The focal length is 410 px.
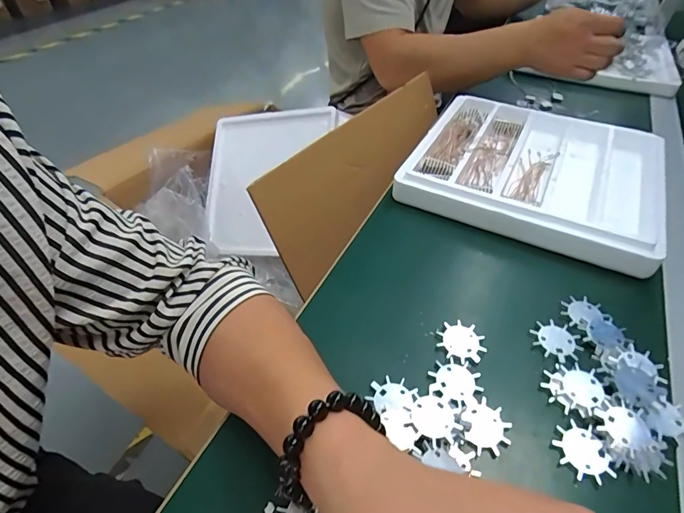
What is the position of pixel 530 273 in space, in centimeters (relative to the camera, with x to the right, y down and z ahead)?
(18.6, 1.7, 40.5)

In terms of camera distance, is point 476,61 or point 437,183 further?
point 476,61

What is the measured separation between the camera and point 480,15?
1.100 metres

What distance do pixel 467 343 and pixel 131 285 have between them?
262 mm

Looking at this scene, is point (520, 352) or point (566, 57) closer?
point (520, 352)

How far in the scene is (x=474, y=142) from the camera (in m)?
0.504

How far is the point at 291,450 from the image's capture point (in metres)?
0.187

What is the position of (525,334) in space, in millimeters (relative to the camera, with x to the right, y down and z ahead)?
(156, 66, 350)

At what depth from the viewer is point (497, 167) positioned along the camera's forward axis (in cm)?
50.8

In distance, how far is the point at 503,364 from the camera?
33.0 cm

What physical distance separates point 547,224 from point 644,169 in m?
0.230

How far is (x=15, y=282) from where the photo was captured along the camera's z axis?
9.05 inches

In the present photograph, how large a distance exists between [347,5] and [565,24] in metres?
0.374

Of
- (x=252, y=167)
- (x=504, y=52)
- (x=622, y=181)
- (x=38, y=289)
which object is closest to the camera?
(x=38, y=289)

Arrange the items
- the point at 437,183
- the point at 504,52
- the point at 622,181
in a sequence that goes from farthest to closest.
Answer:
1. the point at 504,52
2. the point at 622,181
3. the point at 437,183

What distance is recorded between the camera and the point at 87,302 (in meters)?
0.270

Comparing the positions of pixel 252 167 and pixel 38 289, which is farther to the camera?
pixel 252 167

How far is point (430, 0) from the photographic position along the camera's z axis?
0.853 metres

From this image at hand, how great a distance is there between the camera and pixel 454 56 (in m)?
0.656

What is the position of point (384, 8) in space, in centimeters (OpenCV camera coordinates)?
(7.1, -41.8, 69.1)

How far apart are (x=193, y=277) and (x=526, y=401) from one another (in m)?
0.269

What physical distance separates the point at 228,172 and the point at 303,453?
28.01 inches

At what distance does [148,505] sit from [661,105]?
3.085ft
